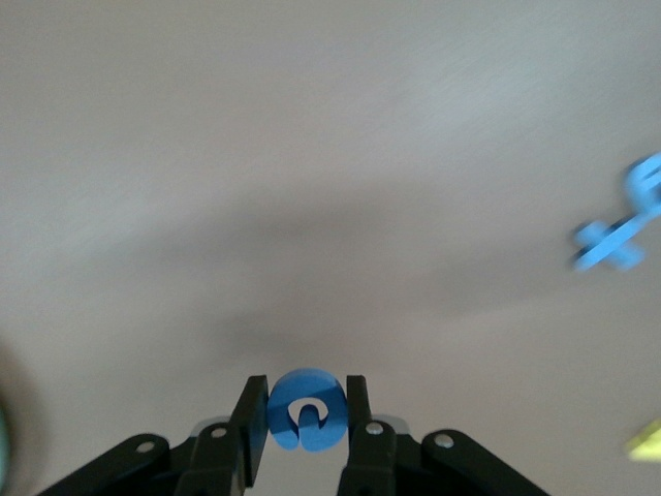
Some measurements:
spatial distance the point at (249, 311) to the round medium-blue letter @ (305, 412) (mm) = 124
farther from viewpoint the round medium-blue letter @ (305, 412) vs the point at (488, 362) = point at (488, 362)
greater camera distance (the point at (166, 238), the point at (614, 150)) = point at (166, 238)
